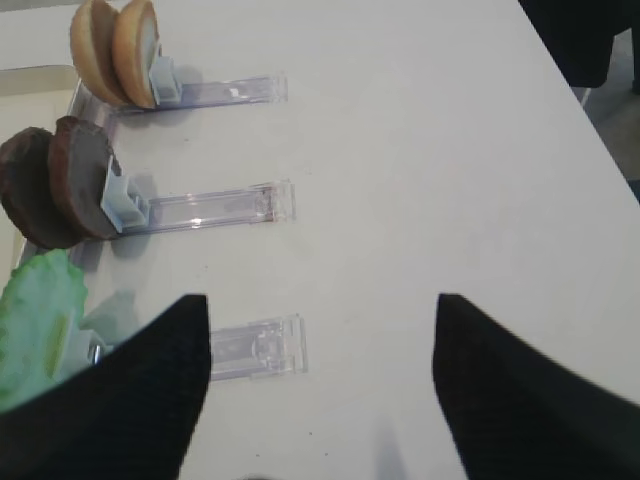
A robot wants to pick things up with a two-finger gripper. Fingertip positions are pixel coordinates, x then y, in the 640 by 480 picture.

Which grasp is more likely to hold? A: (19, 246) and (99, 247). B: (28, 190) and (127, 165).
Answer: B

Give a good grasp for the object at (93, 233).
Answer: [[42, 172], [119, 156]]

